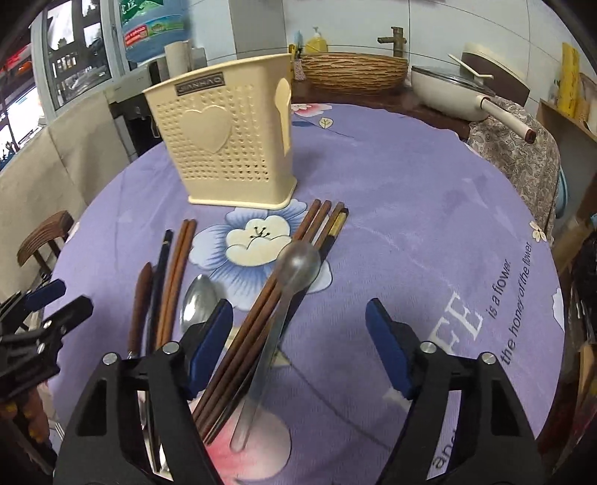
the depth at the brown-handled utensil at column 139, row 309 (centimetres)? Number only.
16.2

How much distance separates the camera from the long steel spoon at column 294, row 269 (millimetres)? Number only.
171

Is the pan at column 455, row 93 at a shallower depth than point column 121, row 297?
No.

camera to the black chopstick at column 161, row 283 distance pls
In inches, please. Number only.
7.3

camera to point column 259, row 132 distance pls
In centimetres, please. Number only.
17.9

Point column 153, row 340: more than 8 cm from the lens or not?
Yes.

